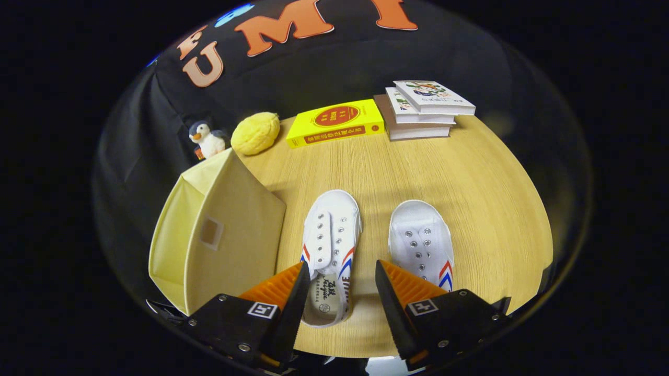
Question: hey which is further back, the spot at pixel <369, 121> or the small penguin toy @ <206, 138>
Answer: The small penguin toy @ <206, 138>.

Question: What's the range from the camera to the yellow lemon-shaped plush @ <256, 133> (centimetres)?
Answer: 42.5 cm.

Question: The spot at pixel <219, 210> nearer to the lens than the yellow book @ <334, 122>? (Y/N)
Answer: Y.

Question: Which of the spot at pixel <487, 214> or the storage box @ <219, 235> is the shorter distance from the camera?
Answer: The storage box @ <219, 235>.

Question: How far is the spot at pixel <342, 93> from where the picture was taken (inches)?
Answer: 22.4 in.

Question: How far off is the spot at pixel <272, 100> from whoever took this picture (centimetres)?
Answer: 59.8 cm.

